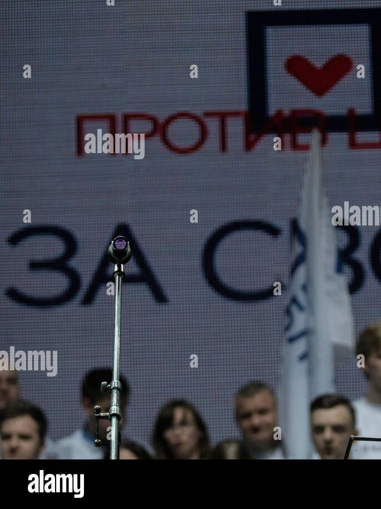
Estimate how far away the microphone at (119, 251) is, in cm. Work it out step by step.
Opposite edges: (119, 235), (119, 264)
Real size parallel to the image plane ≈ 8.4 cm
Apparent size = 264 - 235 = 29 px
Focal length ≈ 2080 px
Distance from the camera = focal length × real size / apparent size = 2080 × 8.4 / 29 = 602.5 cm
